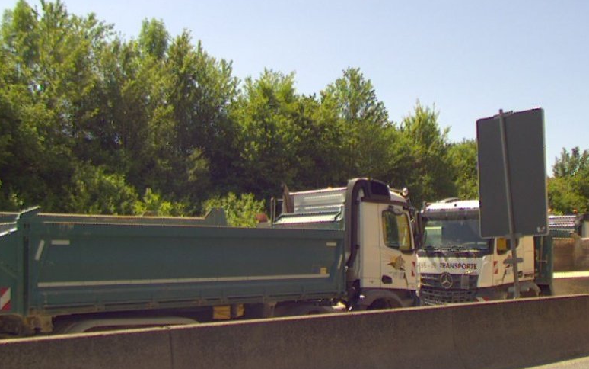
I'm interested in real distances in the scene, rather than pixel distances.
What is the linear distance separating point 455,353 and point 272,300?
160 inches

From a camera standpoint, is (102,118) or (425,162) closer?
(102,118)

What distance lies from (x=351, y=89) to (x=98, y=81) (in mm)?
16542

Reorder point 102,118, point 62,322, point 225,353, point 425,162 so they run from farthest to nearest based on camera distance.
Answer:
1. point 425,162
2. point 102,118
3. point 62,322
4. point 225,353

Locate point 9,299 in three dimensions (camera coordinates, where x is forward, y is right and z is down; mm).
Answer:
(9112, -3515, 1359)

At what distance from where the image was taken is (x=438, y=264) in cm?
1776

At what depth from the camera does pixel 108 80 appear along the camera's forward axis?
38.2 meters

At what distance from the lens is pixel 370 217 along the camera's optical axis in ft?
46.0

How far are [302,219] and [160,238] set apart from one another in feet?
13.2

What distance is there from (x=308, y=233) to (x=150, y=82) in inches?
1159

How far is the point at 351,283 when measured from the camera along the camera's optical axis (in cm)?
1374

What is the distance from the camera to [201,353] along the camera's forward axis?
21.5 ft

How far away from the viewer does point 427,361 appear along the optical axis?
27.8 feet

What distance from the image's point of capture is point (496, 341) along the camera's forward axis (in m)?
9.52

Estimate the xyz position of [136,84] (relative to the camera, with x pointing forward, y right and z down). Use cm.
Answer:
(4042, -847, -510)

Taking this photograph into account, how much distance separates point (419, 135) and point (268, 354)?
46862 mm

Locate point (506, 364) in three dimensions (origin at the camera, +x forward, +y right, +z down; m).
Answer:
(9.37, 2.63, 2.15)

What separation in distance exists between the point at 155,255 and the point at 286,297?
2.64 m

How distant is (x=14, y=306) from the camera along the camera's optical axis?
30.0 ft

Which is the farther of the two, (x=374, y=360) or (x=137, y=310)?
(x=137, y=310)

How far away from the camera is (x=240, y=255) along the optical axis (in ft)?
38.4

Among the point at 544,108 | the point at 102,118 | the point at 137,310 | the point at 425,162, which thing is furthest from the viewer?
the point at 425,162

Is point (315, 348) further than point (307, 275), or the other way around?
point (307, 275)
